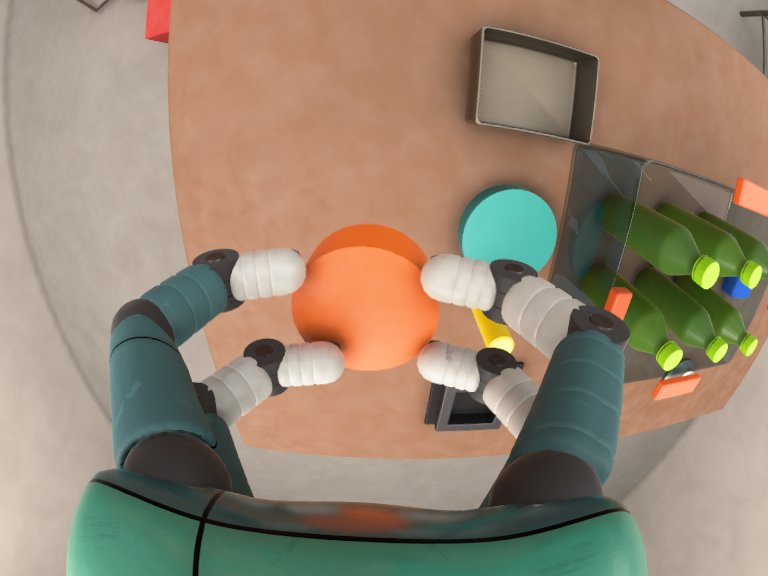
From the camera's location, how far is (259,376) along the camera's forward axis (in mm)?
108

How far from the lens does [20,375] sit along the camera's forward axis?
3.768 ft

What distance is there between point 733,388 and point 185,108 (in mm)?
1387

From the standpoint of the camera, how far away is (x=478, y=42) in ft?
0.814

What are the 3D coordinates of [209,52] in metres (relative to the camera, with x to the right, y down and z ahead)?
(-0.193, -0.261, 0.275)

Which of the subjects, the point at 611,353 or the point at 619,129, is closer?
the point at 611,353

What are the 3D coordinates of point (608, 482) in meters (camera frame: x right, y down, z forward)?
(2.239, 1.940, 2.453)

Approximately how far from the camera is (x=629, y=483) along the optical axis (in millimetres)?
2557

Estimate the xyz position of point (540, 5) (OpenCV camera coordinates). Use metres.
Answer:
(0.170, -0.308, 0.248)

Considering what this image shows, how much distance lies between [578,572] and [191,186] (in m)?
0.443

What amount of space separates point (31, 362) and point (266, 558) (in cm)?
257.8

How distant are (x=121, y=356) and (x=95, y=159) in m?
1.731

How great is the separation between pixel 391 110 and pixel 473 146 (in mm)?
96

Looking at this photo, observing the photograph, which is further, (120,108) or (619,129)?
(120,108)

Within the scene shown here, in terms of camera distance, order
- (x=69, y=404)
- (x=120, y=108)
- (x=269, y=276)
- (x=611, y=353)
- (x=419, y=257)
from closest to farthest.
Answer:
(x=611, y=353), (x=269, y=276), (x=419, y=257), (x=120, y=108), (x=69, y=404)

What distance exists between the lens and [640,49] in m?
0.255

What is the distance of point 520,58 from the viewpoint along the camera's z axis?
0.920 feet

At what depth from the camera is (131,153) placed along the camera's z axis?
1.076 m

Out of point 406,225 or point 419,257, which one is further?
point 406,225

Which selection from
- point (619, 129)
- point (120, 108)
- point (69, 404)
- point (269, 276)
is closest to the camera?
point (269, 276)

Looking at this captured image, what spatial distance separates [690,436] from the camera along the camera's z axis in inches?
80.57

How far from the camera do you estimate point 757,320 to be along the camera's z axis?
18.13 inches

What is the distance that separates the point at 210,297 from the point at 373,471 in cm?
235.5
